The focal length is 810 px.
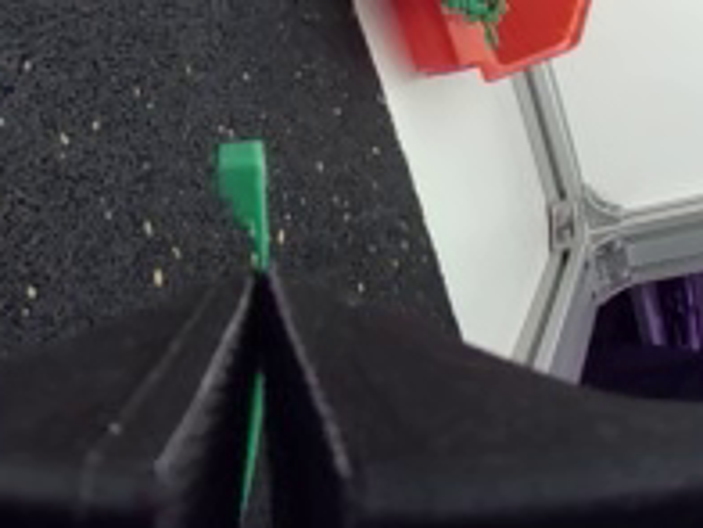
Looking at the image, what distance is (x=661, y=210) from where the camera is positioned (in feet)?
2.865

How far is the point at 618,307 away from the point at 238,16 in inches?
45.50

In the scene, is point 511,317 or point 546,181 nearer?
point 511,317

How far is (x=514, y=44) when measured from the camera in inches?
23.01

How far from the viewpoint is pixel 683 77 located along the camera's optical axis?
0.810 m

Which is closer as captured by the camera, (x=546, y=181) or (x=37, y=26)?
(x=37, y=26)

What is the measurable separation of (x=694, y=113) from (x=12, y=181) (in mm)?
762

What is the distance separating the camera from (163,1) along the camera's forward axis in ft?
1.084

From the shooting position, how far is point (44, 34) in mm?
269

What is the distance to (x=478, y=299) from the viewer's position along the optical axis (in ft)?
2.175

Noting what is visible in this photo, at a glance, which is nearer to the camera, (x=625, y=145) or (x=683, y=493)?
(x=683, y=493)

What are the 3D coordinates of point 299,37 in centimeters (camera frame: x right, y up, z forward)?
(-2.8, 12.3, 43.1)

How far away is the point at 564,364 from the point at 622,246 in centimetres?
20.8

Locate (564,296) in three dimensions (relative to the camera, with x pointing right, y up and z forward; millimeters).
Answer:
(211, -38, 793)

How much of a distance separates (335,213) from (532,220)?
0.443 meters

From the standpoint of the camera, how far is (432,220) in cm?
59.8

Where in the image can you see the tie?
[242,202]

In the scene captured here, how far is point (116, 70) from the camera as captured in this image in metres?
0.303
